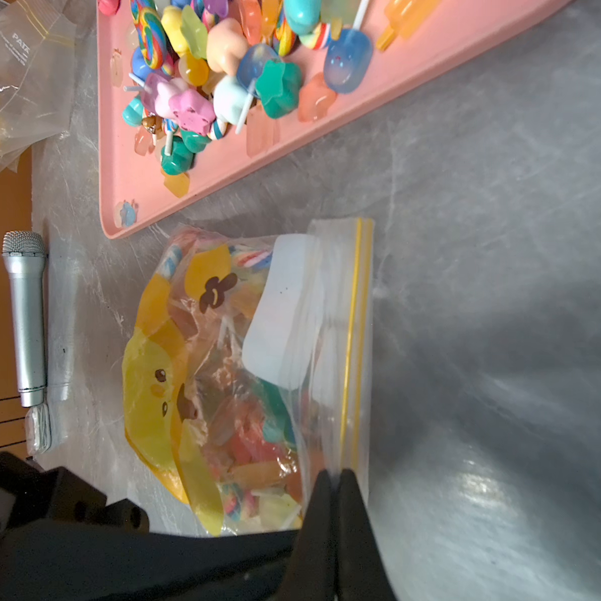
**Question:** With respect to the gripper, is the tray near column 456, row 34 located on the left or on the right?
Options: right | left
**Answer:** right

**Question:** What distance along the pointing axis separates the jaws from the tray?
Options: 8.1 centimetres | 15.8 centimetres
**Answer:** 8.1 centimetres

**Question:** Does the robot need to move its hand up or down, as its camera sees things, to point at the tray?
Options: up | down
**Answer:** up

